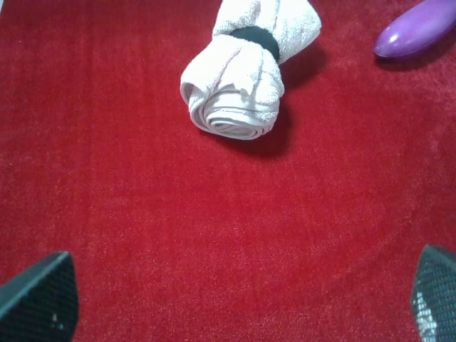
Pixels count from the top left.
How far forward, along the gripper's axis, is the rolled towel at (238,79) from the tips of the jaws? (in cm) 25.8 centimetres
